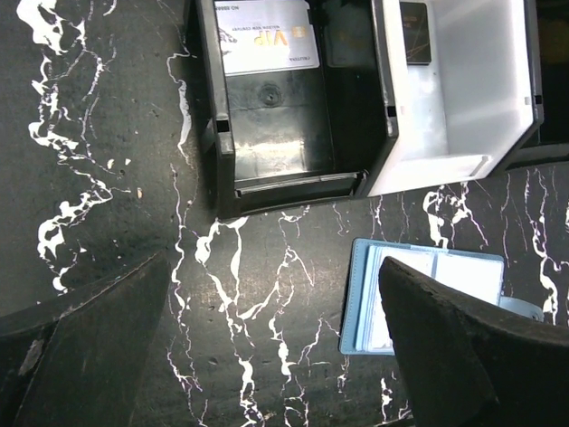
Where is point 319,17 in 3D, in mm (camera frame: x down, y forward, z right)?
(-160, 289, 29)

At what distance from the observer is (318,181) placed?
0.840 ft

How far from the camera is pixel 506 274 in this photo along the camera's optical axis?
1.222ft

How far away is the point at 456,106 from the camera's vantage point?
0.326 meters

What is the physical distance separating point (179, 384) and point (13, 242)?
0.519 ft

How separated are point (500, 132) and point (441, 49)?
0.326 feet

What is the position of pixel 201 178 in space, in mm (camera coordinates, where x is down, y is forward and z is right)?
(-27, 273, -64)

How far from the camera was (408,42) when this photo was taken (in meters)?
0.320

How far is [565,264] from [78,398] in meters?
0.484

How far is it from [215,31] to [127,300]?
15.6 centimetres

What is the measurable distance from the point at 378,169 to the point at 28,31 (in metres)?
0.259

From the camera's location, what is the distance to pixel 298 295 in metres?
0.301

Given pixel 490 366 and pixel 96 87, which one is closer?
pixel 490 366

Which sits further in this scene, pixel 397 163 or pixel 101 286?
pixel 397 163

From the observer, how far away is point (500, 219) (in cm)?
36.8

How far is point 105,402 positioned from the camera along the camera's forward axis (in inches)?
3.68

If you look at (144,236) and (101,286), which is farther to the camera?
(144,236)

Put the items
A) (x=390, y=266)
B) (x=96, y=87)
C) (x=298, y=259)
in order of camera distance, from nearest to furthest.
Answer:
1. (x=390, y=266)
2. (x=96, y=87)
3. (x=298, y=259)

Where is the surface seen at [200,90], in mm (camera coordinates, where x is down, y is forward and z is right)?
(-94, 271, -65)

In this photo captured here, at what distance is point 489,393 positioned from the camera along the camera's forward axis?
0.072m

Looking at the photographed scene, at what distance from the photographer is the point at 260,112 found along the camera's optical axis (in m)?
0.284

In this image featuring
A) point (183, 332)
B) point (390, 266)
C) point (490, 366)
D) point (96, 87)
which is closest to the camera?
point (490, 366)

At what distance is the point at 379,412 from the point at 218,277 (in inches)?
7.97
